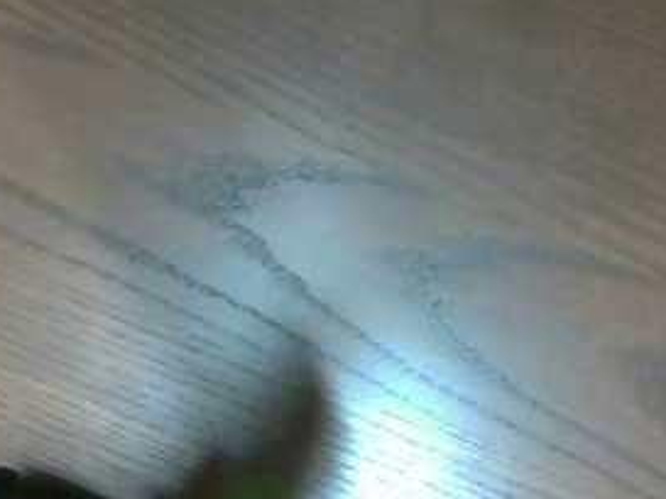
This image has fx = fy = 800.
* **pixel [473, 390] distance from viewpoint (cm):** 34.3
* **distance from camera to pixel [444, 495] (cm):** 35.6
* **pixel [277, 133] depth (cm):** 32.8
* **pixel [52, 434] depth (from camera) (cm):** 37.5
